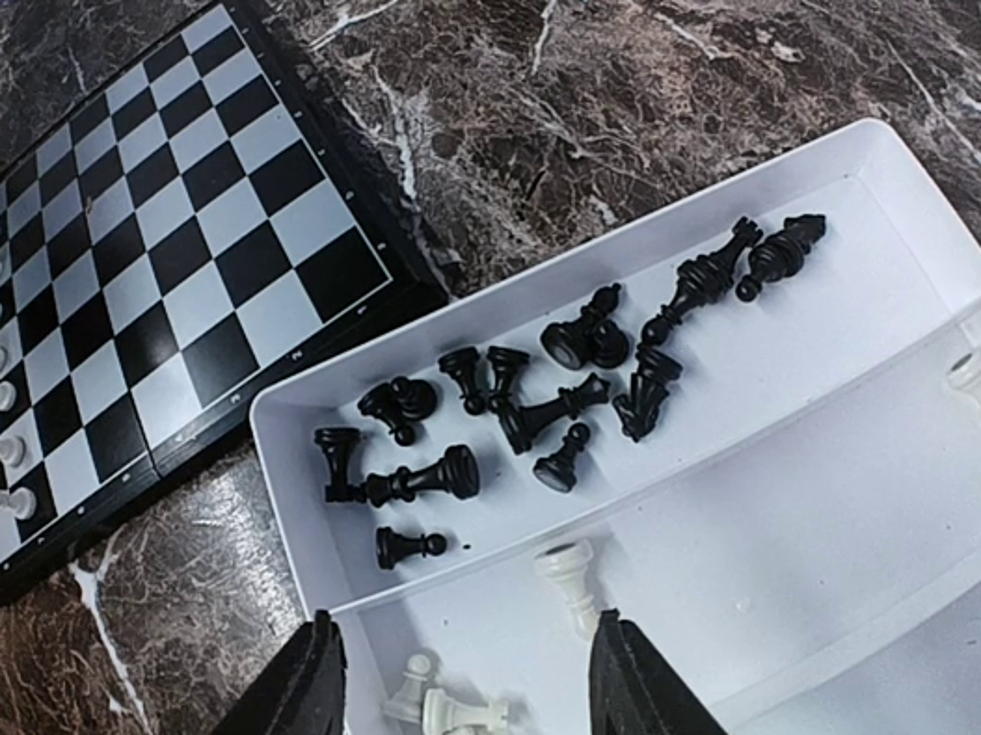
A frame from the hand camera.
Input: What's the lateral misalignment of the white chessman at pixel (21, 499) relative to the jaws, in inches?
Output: Left by 8.4 inches
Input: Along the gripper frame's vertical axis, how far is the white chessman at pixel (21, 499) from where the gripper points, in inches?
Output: Down by 3.7 inches
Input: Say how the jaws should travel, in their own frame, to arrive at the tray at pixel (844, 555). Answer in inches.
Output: Right by 5.1 inches, down by 2.5 inches, forward by 2.8 inches
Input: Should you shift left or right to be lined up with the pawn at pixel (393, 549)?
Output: Left
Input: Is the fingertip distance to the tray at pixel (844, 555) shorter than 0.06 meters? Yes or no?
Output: No
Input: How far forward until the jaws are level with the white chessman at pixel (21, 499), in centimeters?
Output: 12.5 centimeters
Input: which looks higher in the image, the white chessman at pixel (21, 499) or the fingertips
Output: The white chessman at pixel (21, 499)
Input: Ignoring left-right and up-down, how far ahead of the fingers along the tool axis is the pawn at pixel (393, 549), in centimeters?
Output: 9.6 centimeters
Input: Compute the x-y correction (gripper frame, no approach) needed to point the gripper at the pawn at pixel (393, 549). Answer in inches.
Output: Left by 1.0 inches, down by 2.9 inches
